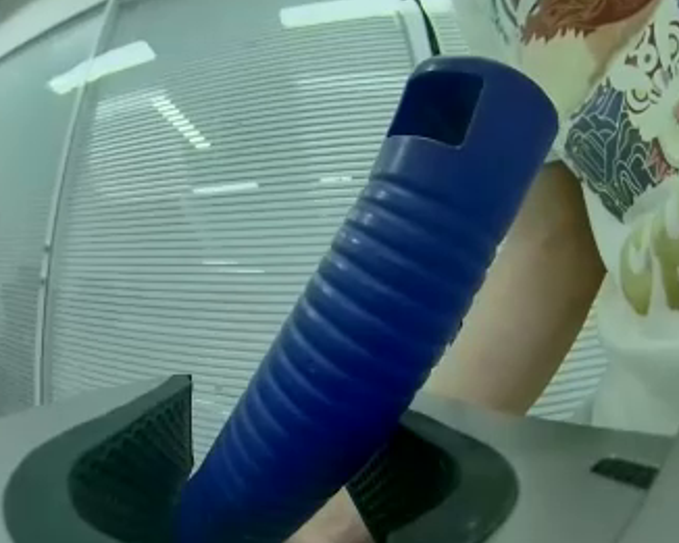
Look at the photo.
**distance camera pixel (303, 265)
Report lengths in centimeters.**
Around 75.4 centimeters.

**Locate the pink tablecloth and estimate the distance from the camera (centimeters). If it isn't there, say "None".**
None

**Checking: how far is pixel (203, 346) from my camera right now (centimeters)?**
Around 74.8 centimeters.

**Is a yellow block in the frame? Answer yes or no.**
No.

**Where in the image can you see a ribbed blue grip? If it isn't there, say "None".**
(396, 296)

